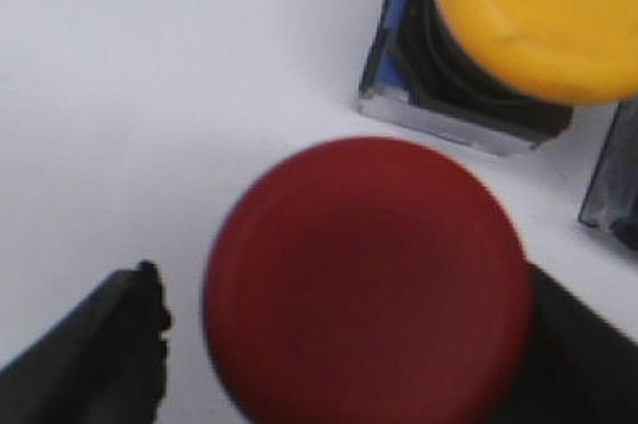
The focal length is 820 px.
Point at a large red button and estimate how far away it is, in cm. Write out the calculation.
Position in the image: (367, 283)
Opposite edges: (204, 302), (531, 302)
Apparent span = 531 - 204 = 327 px
Actual span ≈ 3.9 cm
Depth = focal length × actual span / apparent span = 820 × 3.9 / 327 = 9.8 cm
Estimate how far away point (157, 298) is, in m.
0.121
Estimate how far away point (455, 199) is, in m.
0.101
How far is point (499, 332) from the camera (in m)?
0.097
